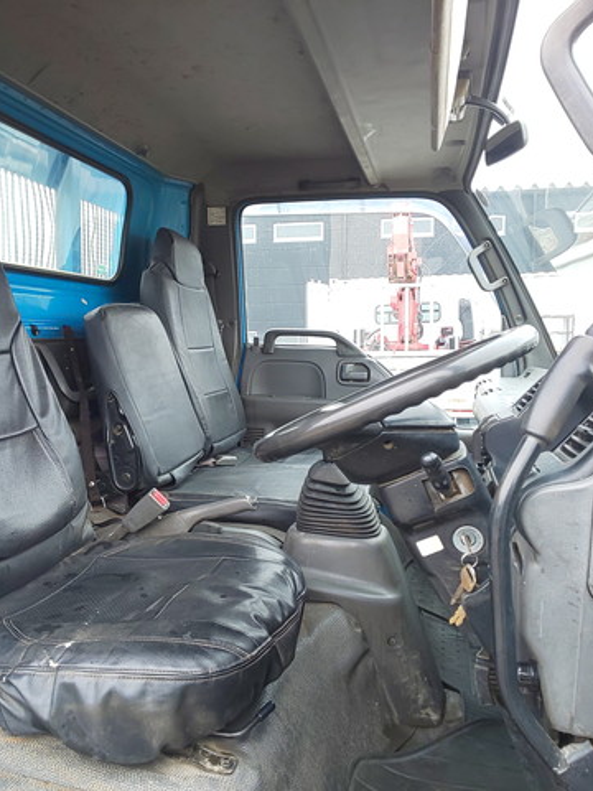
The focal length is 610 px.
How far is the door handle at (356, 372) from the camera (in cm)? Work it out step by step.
Edges: (337, 372), (370, 372)
Real size ≈ 10.9 cm
Size in the image = 370 - 337 = 33 px
Distance = focal length * real size / size in the image = 610 * 10.9 / 33 = 201.5 cm
